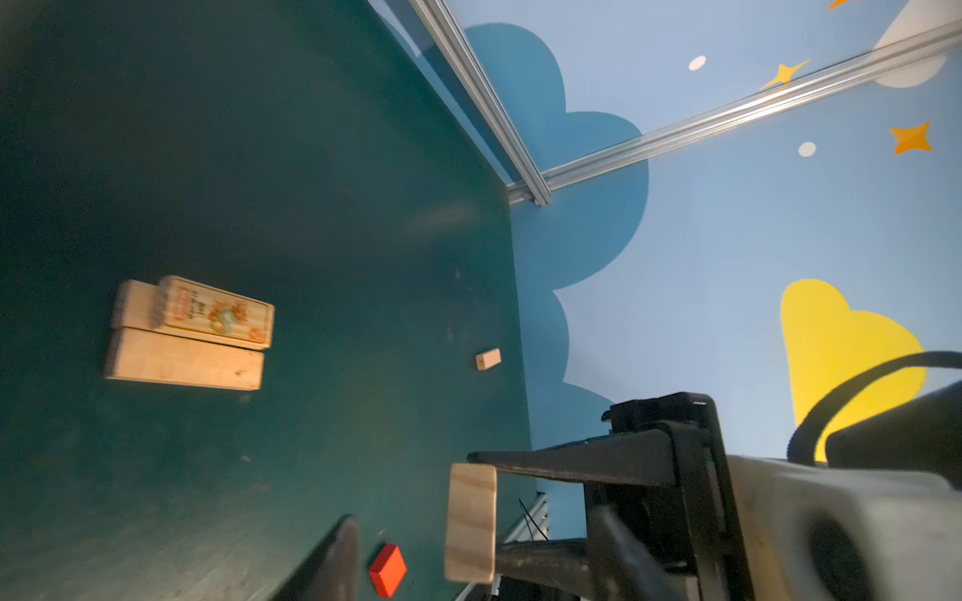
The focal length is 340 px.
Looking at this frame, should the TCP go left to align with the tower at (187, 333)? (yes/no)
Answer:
Yes
